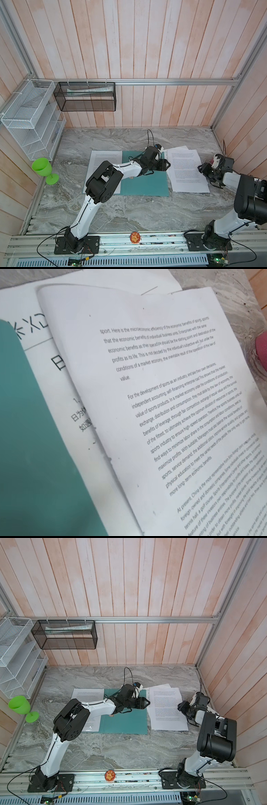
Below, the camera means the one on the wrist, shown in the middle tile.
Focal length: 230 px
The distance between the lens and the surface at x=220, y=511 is eighteen centimetres.
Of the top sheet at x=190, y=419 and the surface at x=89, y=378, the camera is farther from the top sheet at x=190, y=419.
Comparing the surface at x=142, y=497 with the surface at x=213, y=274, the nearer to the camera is the surface at x=142, y=497.
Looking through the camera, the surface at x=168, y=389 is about nineteen centimetres away.
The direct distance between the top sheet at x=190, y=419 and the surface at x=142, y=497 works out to eight centimetres.
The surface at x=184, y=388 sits twenty centimetres from the camera.
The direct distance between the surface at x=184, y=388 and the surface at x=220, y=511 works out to ten centimetres.
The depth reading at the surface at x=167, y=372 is twenty centimetres.
